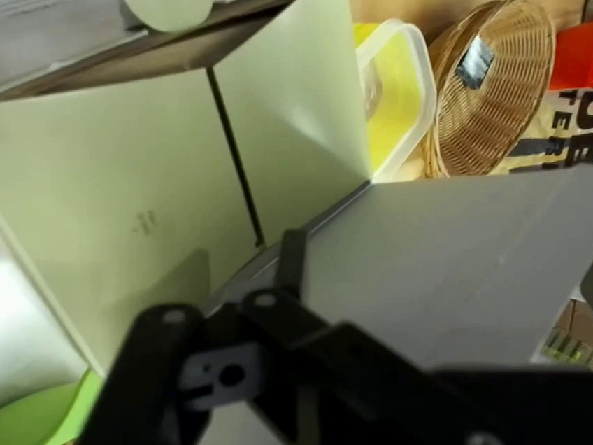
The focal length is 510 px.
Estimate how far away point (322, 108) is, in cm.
22.2
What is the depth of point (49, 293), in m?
0.16
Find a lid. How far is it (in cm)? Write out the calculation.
Position in the image: (387, 78)
Endpoints: (389, 19), (407, 157)
Span in the image = √((407 - 389)² + (157 - 19)²) = 139 px
True span ≈ 11.9 cm
Distance = focal length · true span / span in the image = 510 · 11.9 / 139 = 43.7 cm
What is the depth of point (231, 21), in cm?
19.3
